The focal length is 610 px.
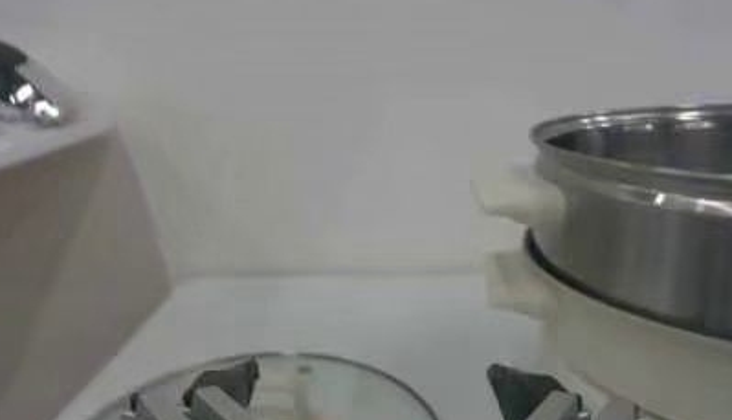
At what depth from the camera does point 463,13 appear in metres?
0.694

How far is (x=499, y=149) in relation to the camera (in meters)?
0.726

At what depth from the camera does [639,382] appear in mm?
297

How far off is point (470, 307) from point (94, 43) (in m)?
0.537

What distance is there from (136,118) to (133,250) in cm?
17.0

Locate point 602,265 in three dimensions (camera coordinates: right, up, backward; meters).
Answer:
(0.119, -0.028, -0.305)

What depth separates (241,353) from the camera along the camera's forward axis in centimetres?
57.8

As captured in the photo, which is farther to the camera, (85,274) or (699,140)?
(85,274)

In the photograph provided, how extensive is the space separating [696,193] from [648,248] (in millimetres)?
33

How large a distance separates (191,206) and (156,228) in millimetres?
56

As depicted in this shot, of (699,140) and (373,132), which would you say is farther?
(373,132)

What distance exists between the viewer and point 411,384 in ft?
1.669

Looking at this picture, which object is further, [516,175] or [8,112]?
[8,112]

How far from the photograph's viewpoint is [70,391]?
0.829m

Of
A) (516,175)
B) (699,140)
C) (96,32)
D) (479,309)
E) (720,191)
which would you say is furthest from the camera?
(96,32)

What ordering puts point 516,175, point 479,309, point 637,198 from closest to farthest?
point 637,198 < point 516,175 < point 479,309

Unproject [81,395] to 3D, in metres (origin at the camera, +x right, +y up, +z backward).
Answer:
(-0.248, -0.161, -0.514)

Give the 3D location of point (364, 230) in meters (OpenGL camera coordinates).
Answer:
(-0.003, -0.026, -0.756)

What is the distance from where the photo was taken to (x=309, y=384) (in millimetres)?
504

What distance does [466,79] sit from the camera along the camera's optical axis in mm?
710

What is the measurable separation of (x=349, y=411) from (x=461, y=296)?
10.18 inches

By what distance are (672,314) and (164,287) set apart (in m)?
0.655

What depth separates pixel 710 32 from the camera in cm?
68.4
